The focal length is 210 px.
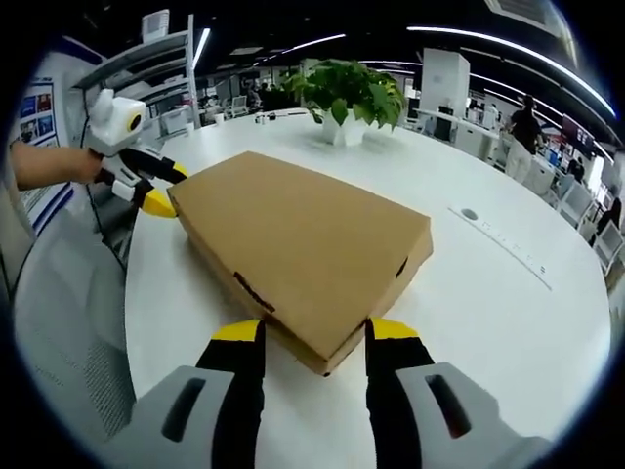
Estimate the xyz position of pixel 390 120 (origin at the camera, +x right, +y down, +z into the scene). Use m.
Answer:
(0.220, -0.317, 0.502)

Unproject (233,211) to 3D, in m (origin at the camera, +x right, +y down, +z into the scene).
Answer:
(-0.074, -0.018, 0.183)

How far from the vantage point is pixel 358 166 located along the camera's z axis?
1.608ft

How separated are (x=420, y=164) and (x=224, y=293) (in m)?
0.581

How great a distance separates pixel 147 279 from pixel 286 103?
2.999 m

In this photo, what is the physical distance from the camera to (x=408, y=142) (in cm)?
71.5

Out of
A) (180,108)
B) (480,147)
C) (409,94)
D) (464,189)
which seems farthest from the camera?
(409,94)

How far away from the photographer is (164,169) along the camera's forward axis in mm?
238

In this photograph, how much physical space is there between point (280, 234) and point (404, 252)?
92 millimetres

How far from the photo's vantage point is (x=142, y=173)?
0.227m

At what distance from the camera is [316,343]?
0.301 ft

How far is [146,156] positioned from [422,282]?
1.362ft

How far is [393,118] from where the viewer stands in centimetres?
50.3

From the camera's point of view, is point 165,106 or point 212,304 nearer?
point 212,304

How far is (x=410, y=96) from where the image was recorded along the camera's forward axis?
434.1 centimetres

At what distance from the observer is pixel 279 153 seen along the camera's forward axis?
0.578 m

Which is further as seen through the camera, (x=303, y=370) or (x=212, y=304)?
(x=212, y=304)
